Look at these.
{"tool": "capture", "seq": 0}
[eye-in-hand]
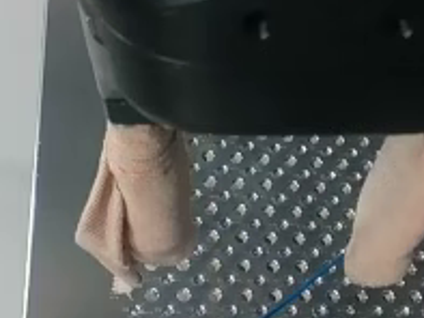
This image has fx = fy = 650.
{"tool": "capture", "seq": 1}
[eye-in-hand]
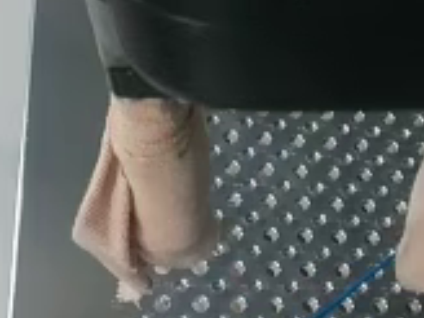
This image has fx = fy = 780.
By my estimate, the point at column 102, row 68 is forty-six centimetres from the camera.
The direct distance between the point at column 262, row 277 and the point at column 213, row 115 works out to ten centimetres.
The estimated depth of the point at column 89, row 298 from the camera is forty centimetres.
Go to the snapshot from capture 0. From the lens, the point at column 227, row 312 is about forty centimetres away.
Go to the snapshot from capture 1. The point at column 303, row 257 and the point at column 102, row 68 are sixteen centimetres apart.
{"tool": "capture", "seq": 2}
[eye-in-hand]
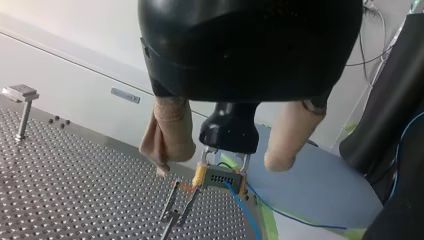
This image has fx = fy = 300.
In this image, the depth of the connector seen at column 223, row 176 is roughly thirty-six centimetres.
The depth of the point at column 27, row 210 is forty-seven centimetres.
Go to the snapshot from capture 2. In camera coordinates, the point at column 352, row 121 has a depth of one hundred fifty centimetres.
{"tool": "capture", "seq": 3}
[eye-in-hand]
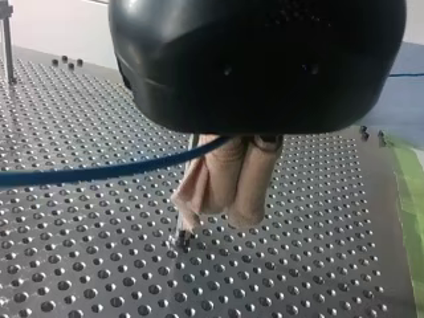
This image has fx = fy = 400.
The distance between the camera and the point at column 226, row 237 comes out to thirty-seven centimetres.
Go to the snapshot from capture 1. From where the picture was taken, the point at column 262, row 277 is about forty-two centimetres away.
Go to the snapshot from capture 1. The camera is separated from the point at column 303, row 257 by forty-three centimetres.
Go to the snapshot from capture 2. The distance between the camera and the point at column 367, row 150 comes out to one hundred twenty-five centimetres.
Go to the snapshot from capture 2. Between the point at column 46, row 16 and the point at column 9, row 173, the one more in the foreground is the point at column 9, row 173.
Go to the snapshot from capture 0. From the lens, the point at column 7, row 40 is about forty-seven centimetres away.
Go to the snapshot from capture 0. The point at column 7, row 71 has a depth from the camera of forty-six centimetres.
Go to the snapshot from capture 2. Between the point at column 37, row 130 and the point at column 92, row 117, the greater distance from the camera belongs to the point at column 92, row 117.
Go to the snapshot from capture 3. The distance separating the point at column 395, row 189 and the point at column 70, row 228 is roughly thirty-eight centimetres.
